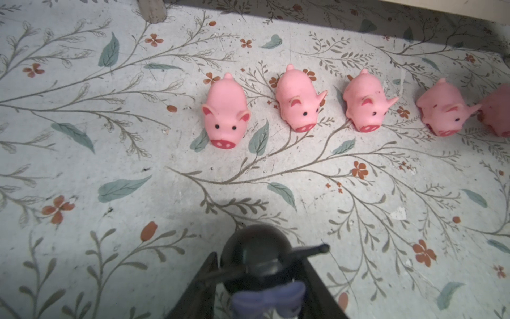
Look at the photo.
How wide does the pink pig seen at x=227, y=113 measure? No need to be exact. Reply in plain English. Answer: To grasp the pink pig seen at x=227, y=113, the gripper must open about 0.03m.
